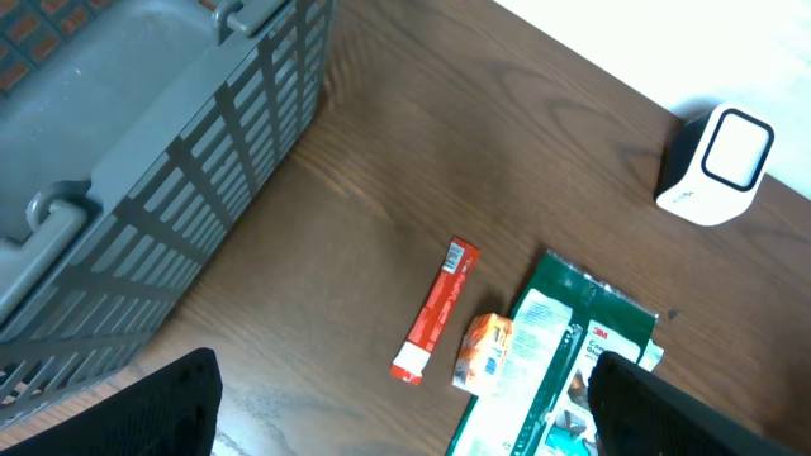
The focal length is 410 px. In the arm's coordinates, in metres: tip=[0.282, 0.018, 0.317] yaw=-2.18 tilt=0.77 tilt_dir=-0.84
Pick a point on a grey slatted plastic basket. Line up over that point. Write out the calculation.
Grey slatted plastic basket: at (181, 172)
Going straight down, the gripper lands at: (334, 354)
Offset right in the picture ≈ -0.096 m
Offset up in the picture ≈ 0.095 m
Picture right, in the arm's axes = (cos(yaw), sin(yaw)) = (cos(-2.18), sin(-2.18)) = (-0.572, -0.820)
Picture up, in the arm's axes = (-sin(yaw), cos(yaw)) = (0.820, -0.572)
Move = offset right * picture right + offset up * picture up = -0.096 * (-0.572, -0.820) + 0.095 * (0.820, -0.572) = (0.133, 0.024) m
Goal = tip + move = (0.282, 0.018) + (0.133, 0.024) = (0.415, 0.042) m
Length of the move = sqrt(0.133^2 + 0.024^2) = 0.135 m
Lined up already (within 0.02 m)? 0.135 >= 0.02, so no
